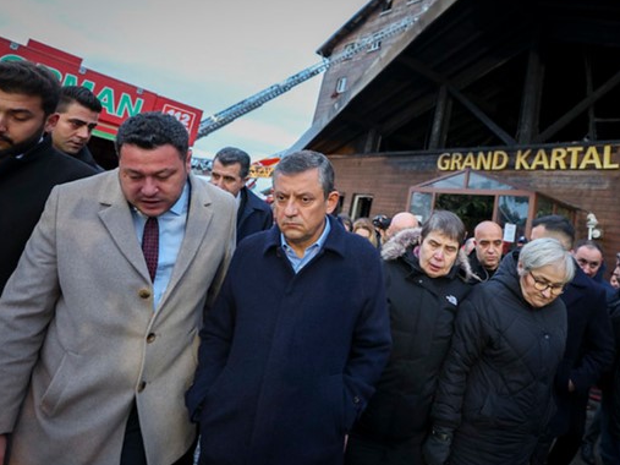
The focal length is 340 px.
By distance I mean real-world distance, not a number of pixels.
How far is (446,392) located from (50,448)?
2048mm

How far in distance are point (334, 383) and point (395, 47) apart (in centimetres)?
1100

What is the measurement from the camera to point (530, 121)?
9.71 metres

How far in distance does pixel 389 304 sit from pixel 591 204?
8.55m

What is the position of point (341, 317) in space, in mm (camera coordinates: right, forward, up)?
(144, 1581, -388)

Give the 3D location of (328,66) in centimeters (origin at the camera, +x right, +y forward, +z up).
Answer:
(131, 2494, 1208)

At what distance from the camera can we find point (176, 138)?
154 cm

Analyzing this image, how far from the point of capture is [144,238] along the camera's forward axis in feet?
5.08

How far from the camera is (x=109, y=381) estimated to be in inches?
53.9

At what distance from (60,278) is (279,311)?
0.91m

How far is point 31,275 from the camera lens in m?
1.37

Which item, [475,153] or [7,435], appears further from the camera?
[475,153]

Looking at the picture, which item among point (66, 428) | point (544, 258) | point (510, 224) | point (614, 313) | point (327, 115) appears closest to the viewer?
point (66, 428)

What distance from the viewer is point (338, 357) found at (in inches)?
61.6

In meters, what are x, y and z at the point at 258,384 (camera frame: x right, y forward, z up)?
(-0.22, 1.44, -0.64)

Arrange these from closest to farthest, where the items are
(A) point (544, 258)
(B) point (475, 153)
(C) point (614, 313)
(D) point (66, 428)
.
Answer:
(D) point (66, 428) < (A) point (544, 258) < (C) point (614, 313) < (B) point (475, 153)

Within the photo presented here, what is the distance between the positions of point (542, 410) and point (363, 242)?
1648mm

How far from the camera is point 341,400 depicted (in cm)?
151

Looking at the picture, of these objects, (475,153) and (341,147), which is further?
(341,147)

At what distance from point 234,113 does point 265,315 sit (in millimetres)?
32395

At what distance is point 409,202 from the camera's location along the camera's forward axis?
9.65 m

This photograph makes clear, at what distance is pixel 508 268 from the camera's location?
7.92 ft

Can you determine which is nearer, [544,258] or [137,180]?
[137,180]
